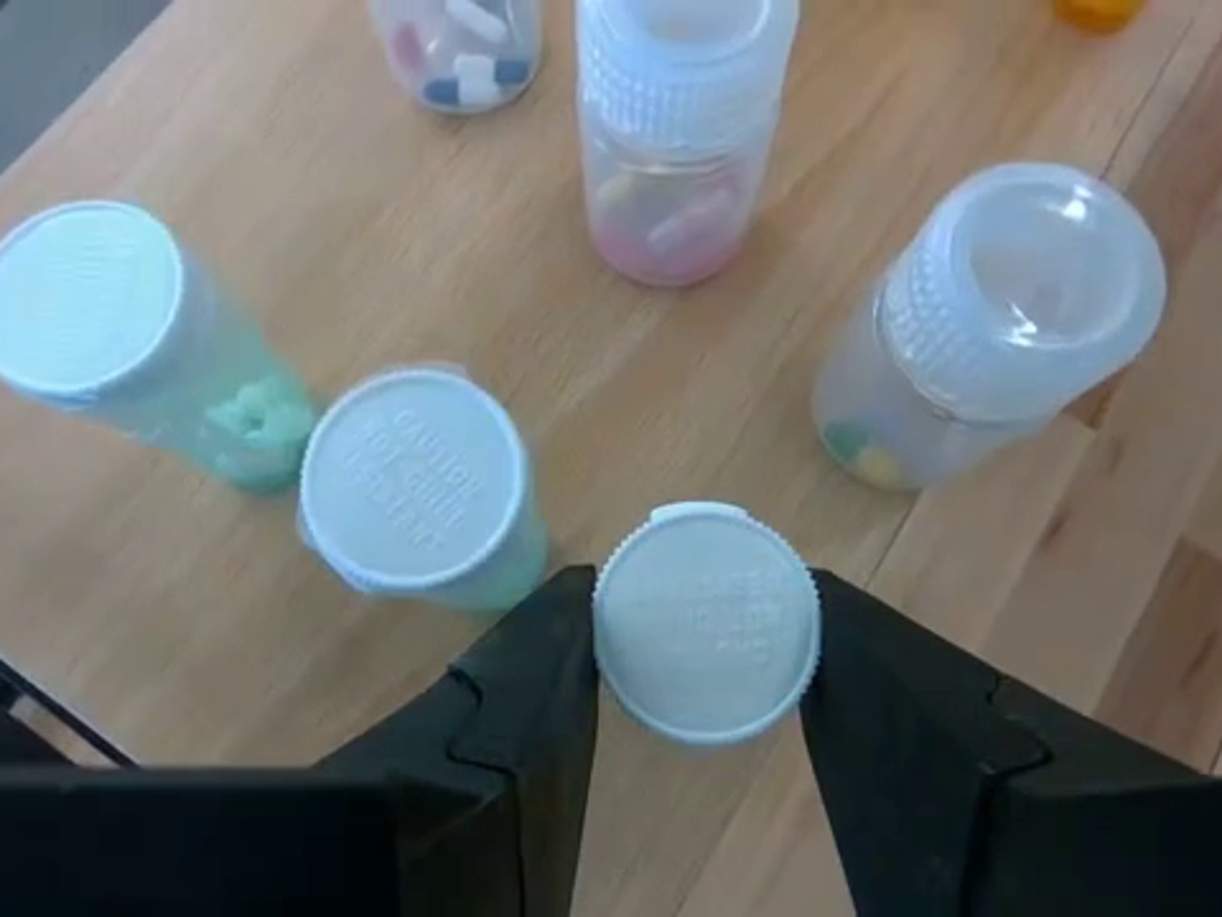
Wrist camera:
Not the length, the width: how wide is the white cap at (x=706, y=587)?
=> 2.4 centimetres
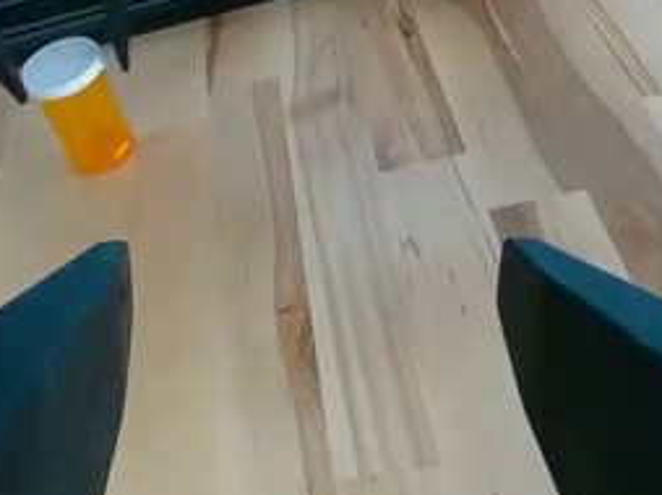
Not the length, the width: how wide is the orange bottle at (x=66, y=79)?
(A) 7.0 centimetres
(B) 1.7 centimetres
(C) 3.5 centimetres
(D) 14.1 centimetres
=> C
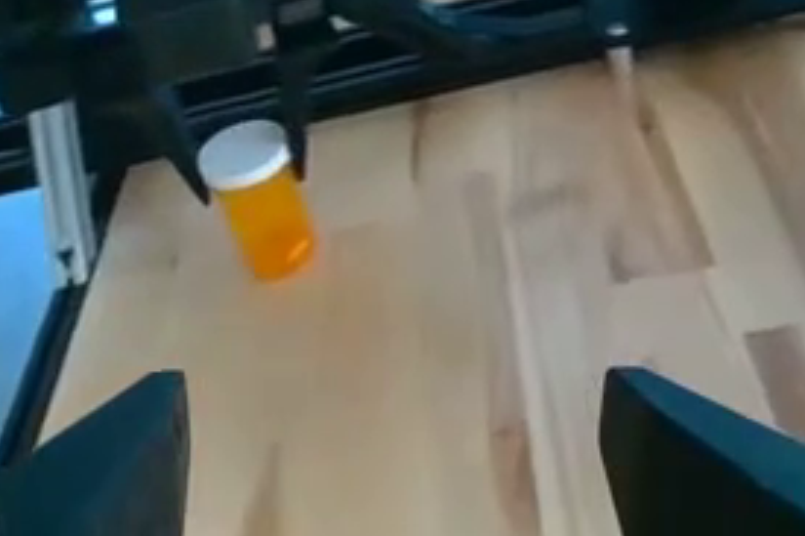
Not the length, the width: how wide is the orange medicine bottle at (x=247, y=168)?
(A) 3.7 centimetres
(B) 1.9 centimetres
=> A
